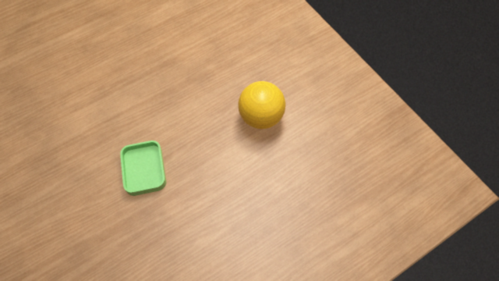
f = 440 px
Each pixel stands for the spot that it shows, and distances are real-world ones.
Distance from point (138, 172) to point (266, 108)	19.6cm
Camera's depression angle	62 deg
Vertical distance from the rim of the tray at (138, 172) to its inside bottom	1.1cm
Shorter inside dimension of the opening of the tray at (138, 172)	5.0cm
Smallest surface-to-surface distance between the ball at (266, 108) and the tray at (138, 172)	11.9cm
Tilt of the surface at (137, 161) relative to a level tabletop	0 deg
